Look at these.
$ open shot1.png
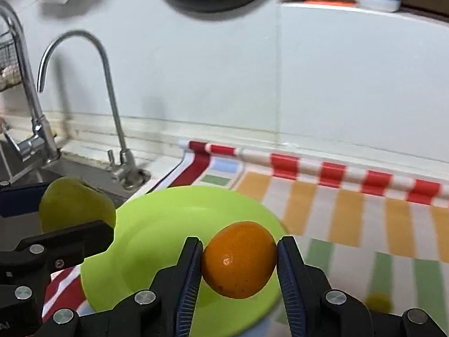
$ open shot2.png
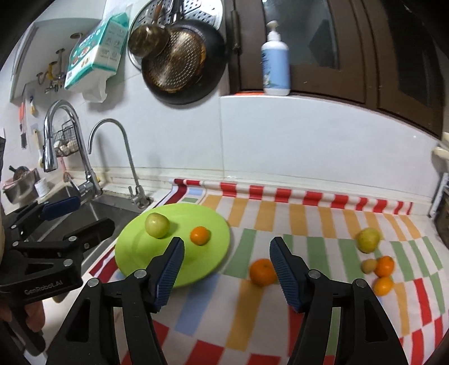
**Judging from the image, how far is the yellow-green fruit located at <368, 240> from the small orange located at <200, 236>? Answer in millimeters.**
Best guess: 309 millimetres.

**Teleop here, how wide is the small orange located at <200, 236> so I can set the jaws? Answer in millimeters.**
I'd estimate 34 millimetres.

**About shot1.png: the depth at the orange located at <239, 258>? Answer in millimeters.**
Approximately 106 millimetres.

